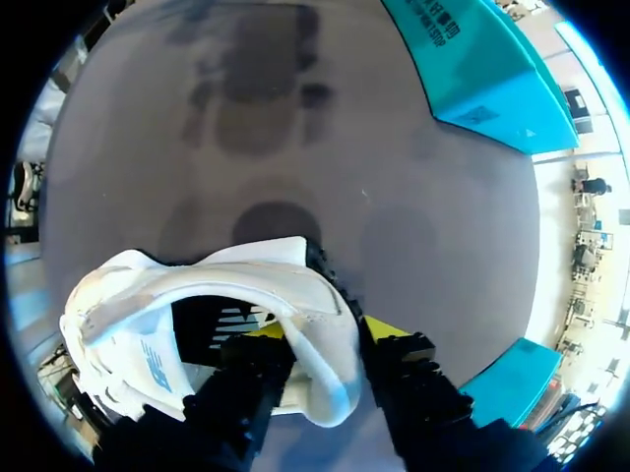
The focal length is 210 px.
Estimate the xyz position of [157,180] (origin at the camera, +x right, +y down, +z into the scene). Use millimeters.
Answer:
(-148, -53, 128)

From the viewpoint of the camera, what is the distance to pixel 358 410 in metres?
0.193

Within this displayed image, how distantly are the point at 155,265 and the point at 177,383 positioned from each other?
0.098m

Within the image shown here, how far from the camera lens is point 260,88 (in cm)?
14.1

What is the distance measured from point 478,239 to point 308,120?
0.766ft

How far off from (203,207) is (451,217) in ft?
0.779

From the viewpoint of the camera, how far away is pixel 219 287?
7.8 centimetres

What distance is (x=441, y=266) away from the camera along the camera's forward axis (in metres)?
0.196

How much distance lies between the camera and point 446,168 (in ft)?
0.621

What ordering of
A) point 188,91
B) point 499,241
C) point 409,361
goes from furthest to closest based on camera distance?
point 499,241 → point 188,91 → point 409,361

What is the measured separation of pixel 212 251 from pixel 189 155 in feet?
0.276

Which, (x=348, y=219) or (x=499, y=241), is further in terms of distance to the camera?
(x=499, y=241)

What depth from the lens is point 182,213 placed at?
0.451ft

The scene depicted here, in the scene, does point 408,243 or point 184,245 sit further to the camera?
point 408,243

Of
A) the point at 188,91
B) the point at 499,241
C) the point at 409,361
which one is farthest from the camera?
the point at 499,241

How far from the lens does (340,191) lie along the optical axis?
16.5 cm

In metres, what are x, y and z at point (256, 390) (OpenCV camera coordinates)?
(-0.026, 0.055, 0.058)

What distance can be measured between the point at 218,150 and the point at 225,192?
0.121 ft

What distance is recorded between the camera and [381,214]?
175 mm

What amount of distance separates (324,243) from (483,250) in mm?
209

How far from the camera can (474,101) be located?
126 mm

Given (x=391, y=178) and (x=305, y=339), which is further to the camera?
(x=391, y=178)

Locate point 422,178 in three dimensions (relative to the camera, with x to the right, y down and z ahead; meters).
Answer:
(0.092, -0.062, 0.183)
